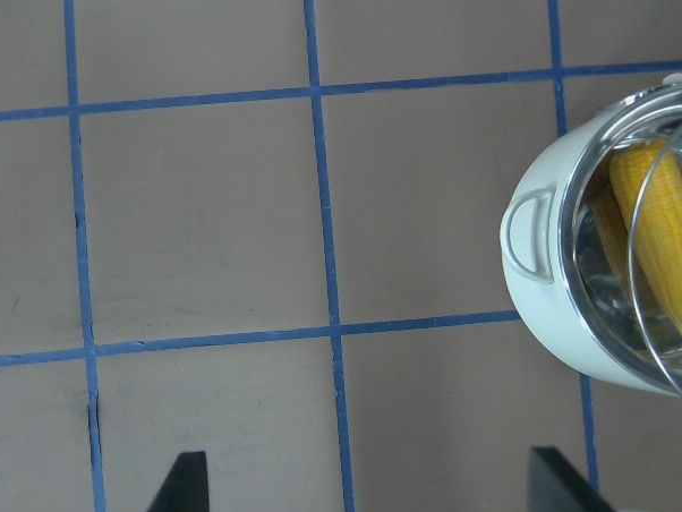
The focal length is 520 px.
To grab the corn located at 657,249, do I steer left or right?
Right.
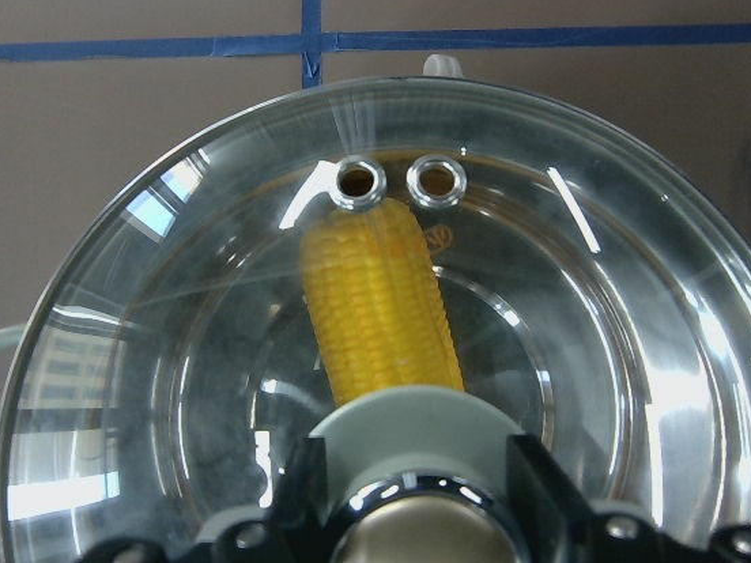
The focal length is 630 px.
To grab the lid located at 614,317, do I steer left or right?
Right.
